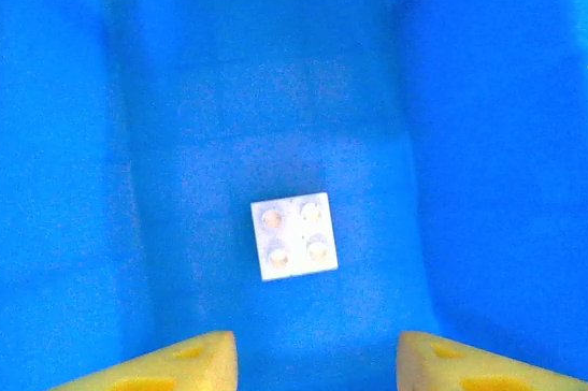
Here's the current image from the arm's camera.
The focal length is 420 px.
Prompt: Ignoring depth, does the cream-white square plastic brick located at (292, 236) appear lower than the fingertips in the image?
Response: No.

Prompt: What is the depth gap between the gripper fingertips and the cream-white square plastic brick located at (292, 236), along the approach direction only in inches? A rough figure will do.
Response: 3 inches in the pointing direction.

